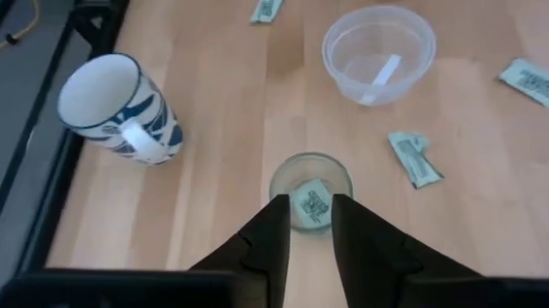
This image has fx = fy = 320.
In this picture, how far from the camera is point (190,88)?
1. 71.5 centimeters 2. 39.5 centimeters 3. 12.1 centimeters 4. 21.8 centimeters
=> 2
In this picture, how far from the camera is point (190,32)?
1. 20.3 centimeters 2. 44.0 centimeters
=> 2
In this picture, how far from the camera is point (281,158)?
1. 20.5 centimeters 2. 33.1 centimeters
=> 2
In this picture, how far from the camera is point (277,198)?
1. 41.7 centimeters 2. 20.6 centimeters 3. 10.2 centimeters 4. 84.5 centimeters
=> 3
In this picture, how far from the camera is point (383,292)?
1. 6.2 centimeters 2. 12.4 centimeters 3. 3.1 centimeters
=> 1
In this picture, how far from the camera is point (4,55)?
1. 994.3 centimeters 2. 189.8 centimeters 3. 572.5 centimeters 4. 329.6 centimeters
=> 2
